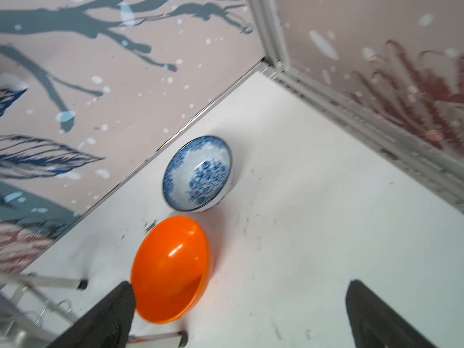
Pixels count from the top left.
Measure the gap from the fingertips to the plain orange bowl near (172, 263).
A: 46.7 cm
B: 23.4 cm
Answer: B: 23.4 cm
